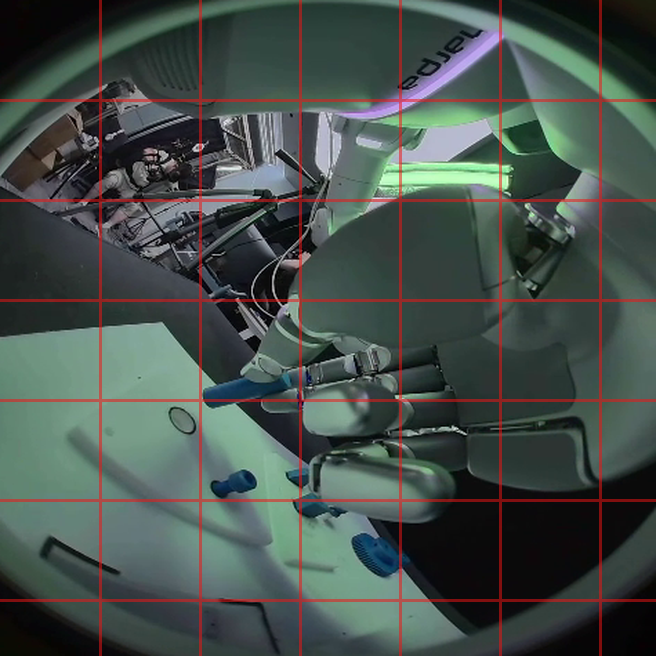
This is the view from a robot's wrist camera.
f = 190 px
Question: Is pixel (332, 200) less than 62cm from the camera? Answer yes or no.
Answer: Yes.

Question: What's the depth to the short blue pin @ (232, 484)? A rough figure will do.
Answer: 8cm from the camera.

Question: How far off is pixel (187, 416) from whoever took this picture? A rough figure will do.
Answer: 12cm or so.

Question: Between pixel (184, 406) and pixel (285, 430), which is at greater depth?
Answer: Pixel (285, 430) is deeper.

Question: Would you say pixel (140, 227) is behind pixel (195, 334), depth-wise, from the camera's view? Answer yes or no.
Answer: Yes.

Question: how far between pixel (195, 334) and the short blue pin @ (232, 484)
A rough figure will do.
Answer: Just about 24cm.

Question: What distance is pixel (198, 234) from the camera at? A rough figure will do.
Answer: Estimated at 64cm.

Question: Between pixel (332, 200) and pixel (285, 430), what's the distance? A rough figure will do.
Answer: Around 50cm.

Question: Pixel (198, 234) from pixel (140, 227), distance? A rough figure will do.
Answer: I'd say 233cm.

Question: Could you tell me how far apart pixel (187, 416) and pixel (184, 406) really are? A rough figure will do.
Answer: About 1cm apart.

